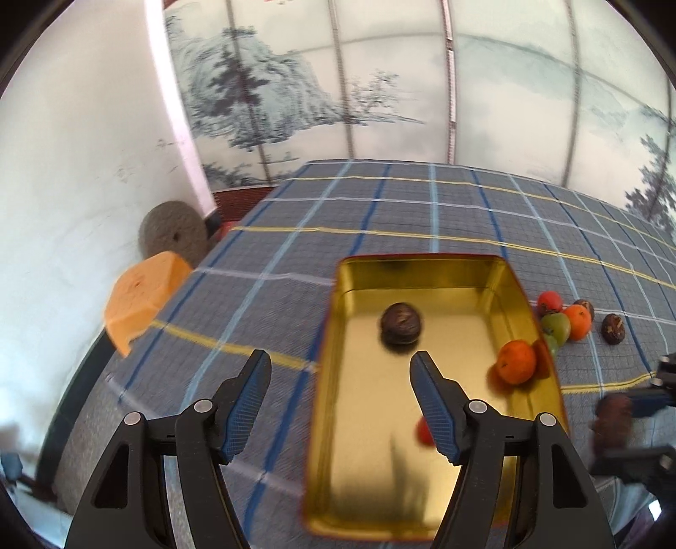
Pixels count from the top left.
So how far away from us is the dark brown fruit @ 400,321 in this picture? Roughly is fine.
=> 22 centimeters.
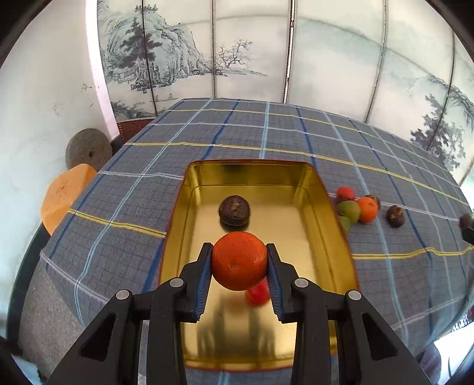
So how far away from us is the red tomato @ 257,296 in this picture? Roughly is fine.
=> 16 centimeters.
